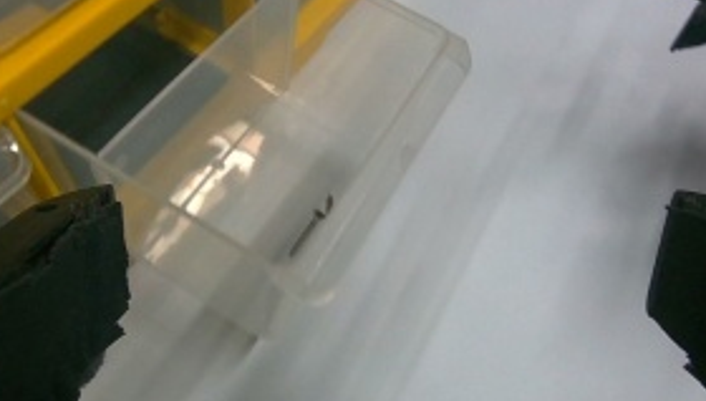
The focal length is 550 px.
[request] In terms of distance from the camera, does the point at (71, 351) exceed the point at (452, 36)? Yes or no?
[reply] no
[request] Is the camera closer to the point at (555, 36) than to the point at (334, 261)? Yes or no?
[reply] no
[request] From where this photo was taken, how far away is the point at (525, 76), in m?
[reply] approx. 0.349 m
